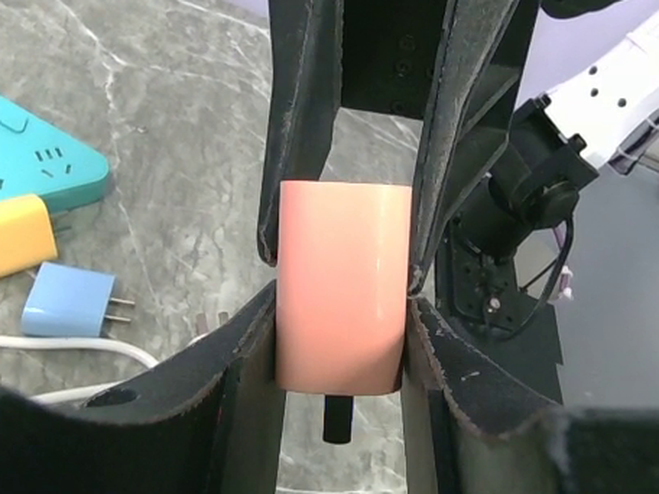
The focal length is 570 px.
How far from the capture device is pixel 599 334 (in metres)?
0.54

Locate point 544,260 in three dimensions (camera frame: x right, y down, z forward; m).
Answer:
(0.223, 0.014, 0.573)

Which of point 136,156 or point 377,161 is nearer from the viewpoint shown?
point 136,156

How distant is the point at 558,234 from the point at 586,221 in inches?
3.99

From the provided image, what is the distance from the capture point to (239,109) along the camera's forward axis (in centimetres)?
54.7

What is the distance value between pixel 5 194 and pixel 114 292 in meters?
0.09

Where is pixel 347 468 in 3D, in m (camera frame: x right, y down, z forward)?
(0.012, 0.142, 0.367)

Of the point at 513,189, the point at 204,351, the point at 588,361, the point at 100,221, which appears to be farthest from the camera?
the point at 588,361

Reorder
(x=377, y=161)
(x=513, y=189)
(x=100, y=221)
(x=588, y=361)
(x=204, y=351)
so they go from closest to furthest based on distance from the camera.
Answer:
(x=204, y=351) < (x=100, y=221) < (x=513, y=189) < (x=588, y=361) < (x=377, y=161)

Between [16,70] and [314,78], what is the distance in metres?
0.43

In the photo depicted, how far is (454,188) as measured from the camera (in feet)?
0.51

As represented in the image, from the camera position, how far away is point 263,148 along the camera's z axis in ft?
1.72

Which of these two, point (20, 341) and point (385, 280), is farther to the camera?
point (20, 341)

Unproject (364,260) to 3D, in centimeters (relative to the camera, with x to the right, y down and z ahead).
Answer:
(0.7, 0.3, 11.0)

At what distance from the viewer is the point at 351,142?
0.58 m

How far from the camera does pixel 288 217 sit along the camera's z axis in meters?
0.11

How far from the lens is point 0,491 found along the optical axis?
0.04 meters

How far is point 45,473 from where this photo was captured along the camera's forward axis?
45mm

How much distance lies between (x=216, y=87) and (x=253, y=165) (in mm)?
105

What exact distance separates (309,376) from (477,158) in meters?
0.09

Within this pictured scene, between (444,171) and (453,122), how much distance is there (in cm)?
1.1

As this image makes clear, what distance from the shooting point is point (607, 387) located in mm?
498

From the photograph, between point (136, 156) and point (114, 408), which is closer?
point (114, 408)
